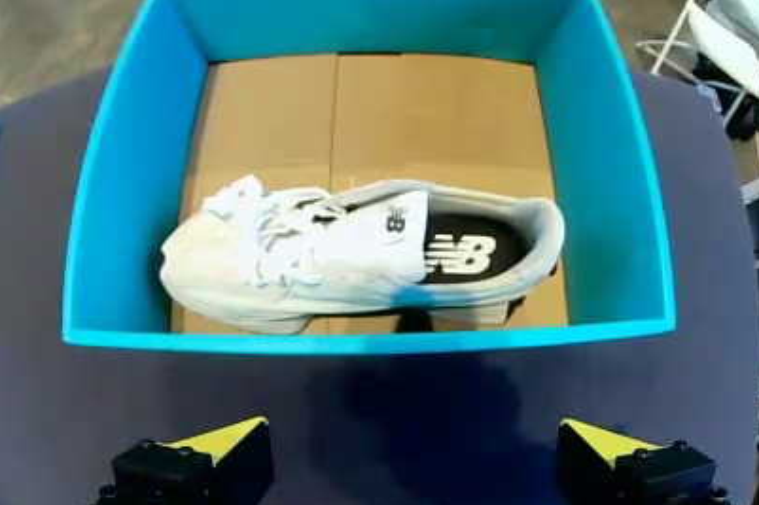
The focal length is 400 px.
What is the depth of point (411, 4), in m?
0.294
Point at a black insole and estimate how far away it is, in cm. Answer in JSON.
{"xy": [468, 250], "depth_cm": 28.7}
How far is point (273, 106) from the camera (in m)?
0.341
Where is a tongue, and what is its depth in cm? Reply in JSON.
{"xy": [375, 237], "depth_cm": 21.7}
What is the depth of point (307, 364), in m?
0.316
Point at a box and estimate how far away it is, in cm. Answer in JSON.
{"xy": [324, 0], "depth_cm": 28.1}
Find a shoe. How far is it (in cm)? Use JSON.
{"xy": [262, 261], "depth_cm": 23.4}
